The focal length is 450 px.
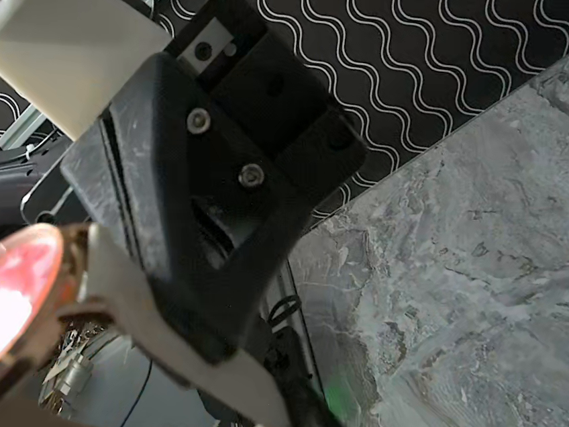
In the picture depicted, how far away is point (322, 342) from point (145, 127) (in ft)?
1.613

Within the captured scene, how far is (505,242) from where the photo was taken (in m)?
0.520

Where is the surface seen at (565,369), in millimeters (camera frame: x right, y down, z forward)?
(192, 101, 426)

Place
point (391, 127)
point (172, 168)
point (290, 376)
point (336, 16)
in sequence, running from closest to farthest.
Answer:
point (172, 168), point (290, 376), point (336, 16), point (391, 127)

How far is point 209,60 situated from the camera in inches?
5.51

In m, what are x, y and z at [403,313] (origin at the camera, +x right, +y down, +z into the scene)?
(0.109, 0.090, 0.531)

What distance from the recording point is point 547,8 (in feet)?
2.210

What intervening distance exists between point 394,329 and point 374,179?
284mm

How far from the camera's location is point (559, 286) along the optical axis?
0.465 metres

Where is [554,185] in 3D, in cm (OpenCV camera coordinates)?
(24.3, -3.1, 52.8)

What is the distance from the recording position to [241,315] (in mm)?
87

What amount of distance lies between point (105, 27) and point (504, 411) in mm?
412

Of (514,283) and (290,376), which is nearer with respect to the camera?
(514,283)

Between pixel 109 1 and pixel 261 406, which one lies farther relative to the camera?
pixel 109 1

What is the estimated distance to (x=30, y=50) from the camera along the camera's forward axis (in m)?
0.120

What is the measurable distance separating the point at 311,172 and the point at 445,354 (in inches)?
14.88

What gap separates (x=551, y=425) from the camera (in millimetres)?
408

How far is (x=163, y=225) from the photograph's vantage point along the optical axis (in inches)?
3.22

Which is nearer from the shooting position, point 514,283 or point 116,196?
point 116,196

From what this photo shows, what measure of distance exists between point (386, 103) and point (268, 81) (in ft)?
1.924

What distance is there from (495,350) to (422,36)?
0.382 meters

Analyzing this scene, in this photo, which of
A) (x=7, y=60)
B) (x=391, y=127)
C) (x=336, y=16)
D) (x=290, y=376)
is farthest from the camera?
(x=391, y=127)

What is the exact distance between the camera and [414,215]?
61.1 centimetres
